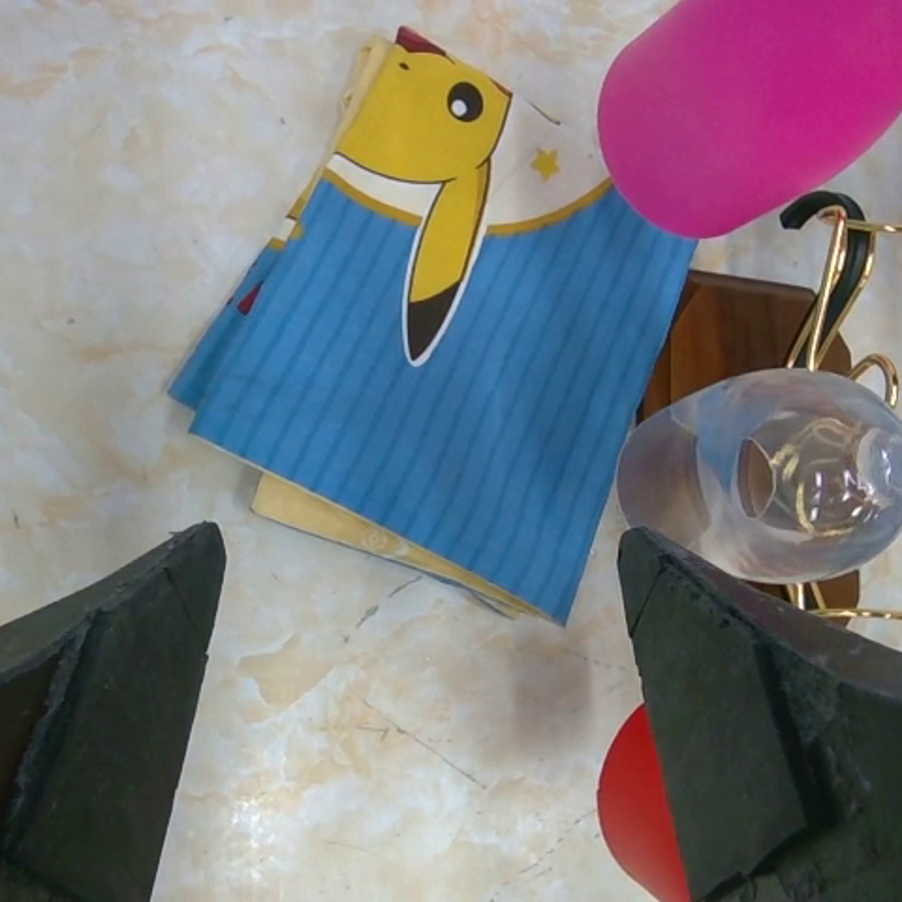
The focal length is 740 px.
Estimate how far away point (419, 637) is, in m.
0.354
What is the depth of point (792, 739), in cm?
8.0
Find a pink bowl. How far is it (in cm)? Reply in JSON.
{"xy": [739, 102], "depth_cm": 22.5}
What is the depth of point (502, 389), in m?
0.362
